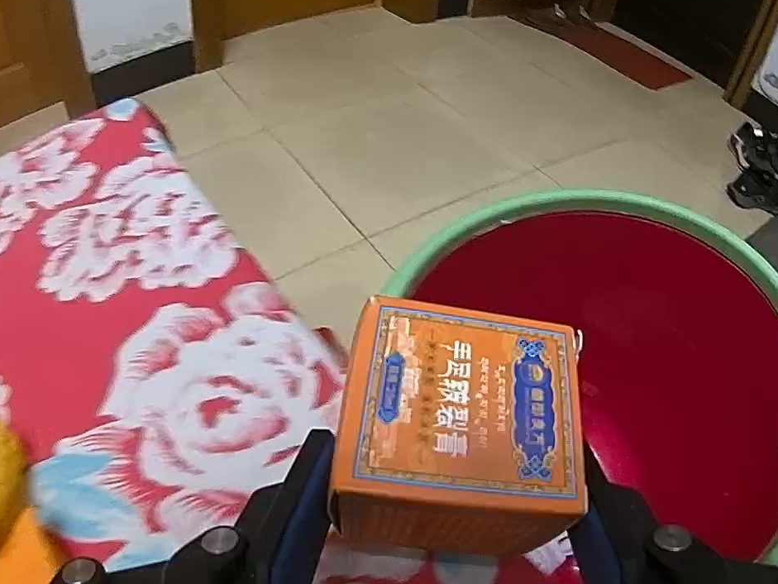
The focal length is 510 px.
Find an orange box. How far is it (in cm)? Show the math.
Position in the image: (460, 427)
Edges: (339, 418), (584, 448)
Size in the image = √((584 − 339)² + (448 − 418)²) = 247 px
Actual size ≈ 4.9 cm
Distance = focal length × actual size / size in the image = 510 × 4.9 / 247 = 10.1 cm
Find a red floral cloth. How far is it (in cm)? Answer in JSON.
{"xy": [129, 303], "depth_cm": 17.7}
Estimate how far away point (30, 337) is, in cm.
15.7
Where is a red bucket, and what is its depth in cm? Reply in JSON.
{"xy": [625, 344], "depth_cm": 36.3}
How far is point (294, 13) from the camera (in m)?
1.685
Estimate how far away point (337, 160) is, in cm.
115.9
